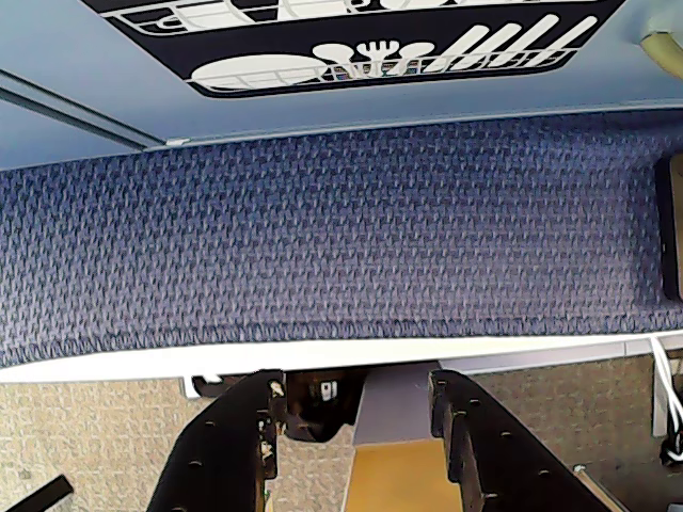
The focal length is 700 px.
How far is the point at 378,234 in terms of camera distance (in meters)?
0.313

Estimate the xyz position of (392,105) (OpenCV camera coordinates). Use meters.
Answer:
(0.011, -0.060, 0.285)

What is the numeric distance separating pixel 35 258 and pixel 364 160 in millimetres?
160

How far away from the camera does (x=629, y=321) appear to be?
31.6cm

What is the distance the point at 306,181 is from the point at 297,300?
5.3cm

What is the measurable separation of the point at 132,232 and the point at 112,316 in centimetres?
4.1

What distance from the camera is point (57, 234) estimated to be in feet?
1.035

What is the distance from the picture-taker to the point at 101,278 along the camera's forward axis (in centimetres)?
31.7

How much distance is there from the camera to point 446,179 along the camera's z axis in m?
0.310

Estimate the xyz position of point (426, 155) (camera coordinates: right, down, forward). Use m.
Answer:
(0.027, -0.043, 0.309)

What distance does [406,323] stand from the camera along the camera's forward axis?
317mm

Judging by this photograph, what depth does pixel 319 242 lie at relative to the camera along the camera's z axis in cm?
31.3

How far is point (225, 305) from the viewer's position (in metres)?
0.317

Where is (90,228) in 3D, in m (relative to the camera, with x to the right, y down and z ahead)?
(-0.127, -0.011, 0.315)

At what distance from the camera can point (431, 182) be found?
0.310 metres

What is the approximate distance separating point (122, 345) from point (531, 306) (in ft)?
0.623

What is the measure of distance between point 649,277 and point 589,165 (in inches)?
2.32

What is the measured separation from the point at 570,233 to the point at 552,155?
0.036 meters
